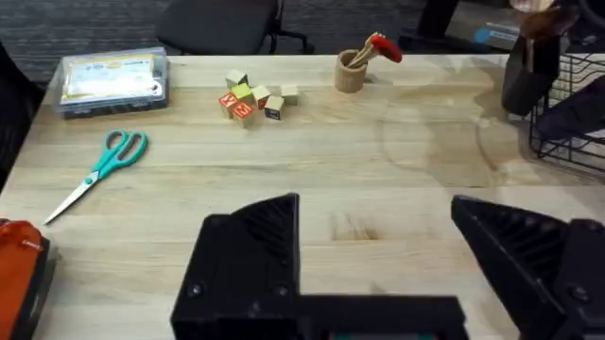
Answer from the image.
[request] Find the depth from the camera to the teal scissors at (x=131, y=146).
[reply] Approx. 62.2cm
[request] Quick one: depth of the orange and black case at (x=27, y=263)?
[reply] Approx. 47.6cm
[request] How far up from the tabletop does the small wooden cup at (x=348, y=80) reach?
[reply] Approx. 5.8cm
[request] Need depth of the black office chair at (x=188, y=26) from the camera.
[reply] Approx. 130.0cm
